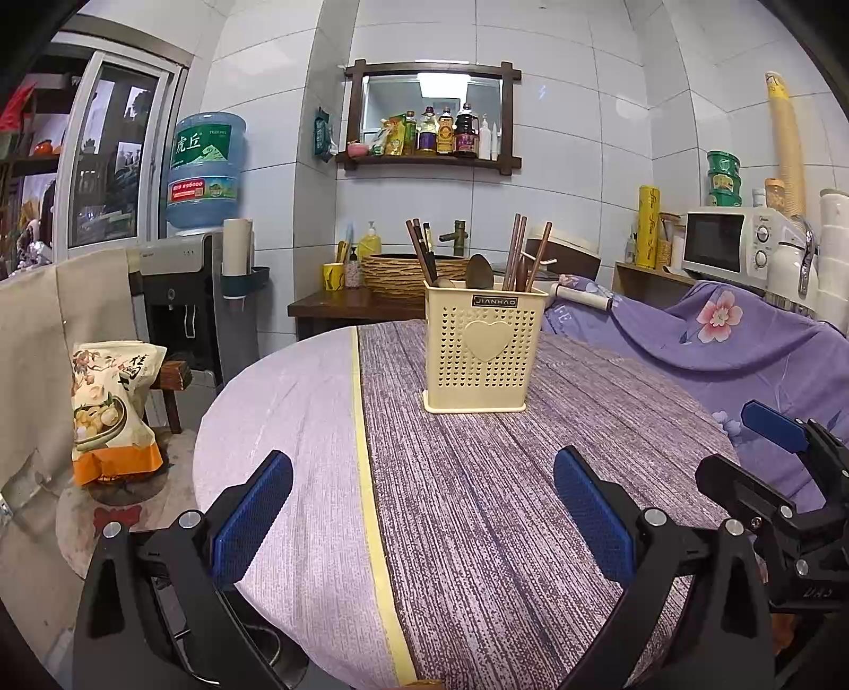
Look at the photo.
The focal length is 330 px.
I'm curious how wide the cream perforated utensil holder is. (Unit: centimeters) Tell me briefly.
About 13.3cm.
